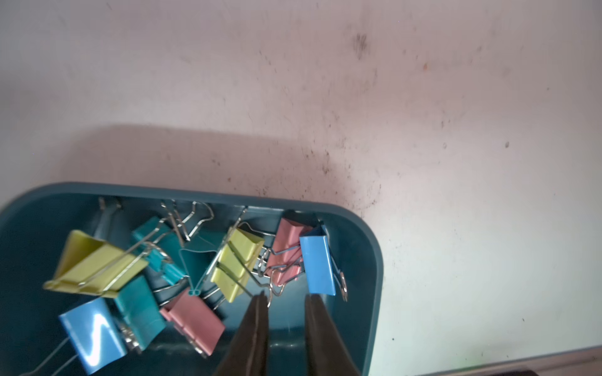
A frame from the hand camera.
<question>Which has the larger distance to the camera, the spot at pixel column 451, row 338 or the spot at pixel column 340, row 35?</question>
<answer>The spot at pixel column 451, row 338</answer>
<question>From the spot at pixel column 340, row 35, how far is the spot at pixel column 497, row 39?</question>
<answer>17 cm</answer>
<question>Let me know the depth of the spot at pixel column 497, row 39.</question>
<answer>22 cm</answer>
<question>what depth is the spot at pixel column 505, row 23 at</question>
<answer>22 cm</answer>
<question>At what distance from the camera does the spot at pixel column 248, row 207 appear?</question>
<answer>19 cm</answer>
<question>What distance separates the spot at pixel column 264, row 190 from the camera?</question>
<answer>20 cm</answer>
